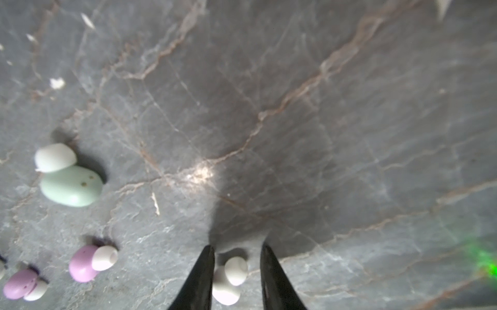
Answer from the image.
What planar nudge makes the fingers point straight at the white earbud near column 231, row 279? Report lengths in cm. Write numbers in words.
zero centimetres to the left, one centimetre down
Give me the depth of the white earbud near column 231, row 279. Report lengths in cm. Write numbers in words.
nine centimetres
